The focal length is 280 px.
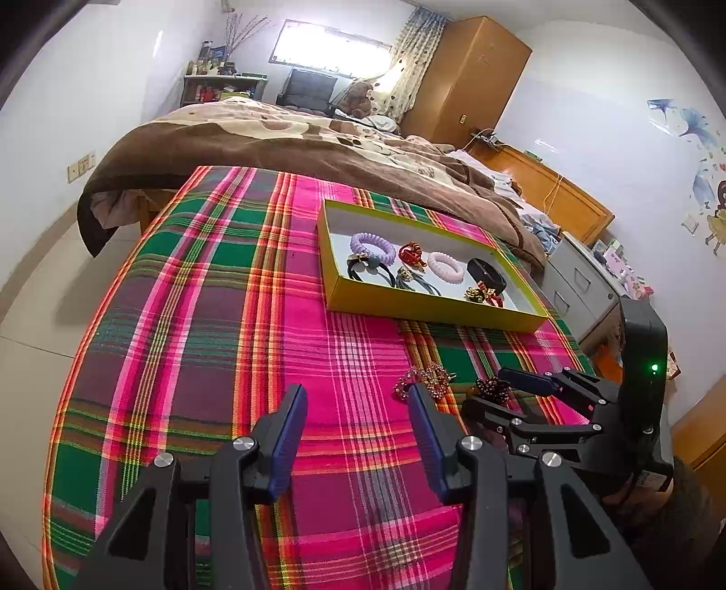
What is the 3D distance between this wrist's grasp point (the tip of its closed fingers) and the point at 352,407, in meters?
0.047

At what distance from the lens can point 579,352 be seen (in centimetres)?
34.5

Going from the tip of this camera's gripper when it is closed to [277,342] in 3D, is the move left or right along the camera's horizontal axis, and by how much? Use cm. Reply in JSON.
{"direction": "left", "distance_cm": 5.6}

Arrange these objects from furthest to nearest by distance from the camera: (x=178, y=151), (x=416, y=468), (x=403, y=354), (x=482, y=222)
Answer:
(x=482, y=222) → (x=178, y=151) → (x=403, y=354) → (x=416, y=468)

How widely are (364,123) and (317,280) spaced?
8.549ft

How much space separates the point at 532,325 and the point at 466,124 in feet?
7.857

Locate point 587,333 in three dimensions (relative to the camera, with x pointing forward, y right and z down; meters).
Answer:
(0.848, 0.919, 0.066)

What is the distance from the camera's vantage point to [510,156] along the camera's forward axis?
165.6 cm

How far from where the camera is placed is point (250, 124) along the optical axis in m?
0.697

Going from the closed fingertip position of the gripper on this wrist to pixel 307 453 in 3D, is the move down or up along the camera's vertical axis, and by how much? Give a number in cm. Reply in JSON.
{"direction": "down", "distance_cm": 4.1}

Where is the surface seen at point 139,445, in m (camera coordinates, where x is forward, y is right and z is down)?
(0.101, -0.117, 0.068)

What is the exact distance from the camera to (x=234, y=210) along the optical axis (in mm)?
284

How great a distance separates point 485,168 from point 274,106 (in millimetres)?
1538

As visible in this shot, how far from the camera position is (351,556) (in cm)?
10.3

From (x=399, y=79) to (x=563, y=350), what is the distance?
2999mm

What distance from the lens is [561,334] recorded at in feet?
1.172

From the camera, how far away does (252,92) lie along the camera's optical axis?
172.5 centimetres

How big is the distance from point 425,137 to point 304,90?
1253 millimetres

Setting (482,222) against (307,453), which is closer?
(307,453)

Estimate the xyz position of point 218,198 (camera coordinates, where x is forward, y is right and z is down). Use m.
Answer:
(0.286, -0.173, -0.145)

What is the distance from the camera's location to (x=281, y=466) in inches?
2.99

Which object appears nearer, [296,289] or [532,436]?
[532,436]

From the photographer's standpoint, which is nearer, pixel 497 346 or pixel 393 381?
pixel 393 381

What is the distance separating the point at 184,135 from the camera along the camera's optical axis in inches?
20.52

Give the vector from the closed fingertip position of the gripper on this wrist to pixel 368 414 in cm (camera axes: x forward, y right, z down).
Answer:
(4.1, 0.6, 2.7)

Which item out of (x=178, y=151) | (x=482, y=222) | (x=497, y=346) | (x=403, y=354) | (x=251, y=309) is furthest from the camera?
(x=482, y=222)

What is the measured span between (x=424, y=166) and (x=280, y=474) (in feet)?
4.377
